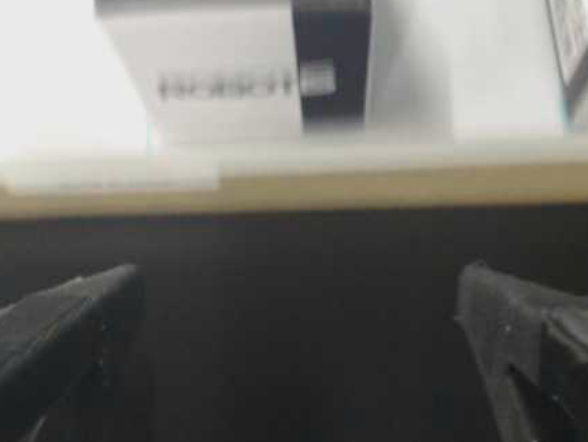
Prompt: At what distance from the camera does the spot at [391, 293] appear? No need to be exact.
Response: 30 centimetres

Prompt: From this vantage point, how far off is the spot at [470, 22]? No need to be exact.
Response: 21 centimetres

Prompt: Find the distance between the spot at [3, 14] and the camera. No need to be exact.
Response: 22 centimetres

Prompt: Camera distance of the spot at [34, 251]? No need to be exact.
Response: 31 centimetres

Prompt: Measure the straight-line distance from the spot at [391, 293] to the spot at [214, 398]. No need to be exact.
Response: 7 centimetres

